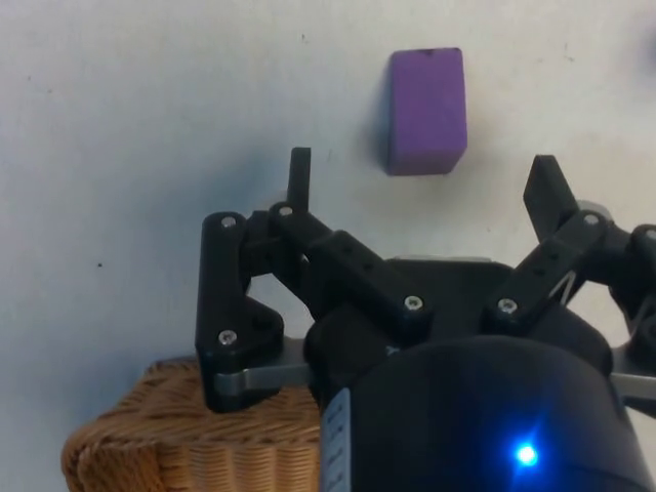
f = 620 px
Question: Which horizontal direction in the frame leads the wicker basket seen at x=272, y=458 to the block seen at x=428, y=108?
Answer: right

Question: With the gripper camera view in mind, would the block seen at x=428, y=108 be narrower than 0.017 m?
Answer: No.

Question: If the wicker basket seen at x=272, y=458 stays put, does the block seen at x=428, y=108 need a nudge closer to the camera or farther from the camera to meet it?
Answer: farther

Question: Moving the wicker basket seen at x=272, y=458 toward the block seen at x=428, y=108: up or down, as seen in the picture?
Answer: up

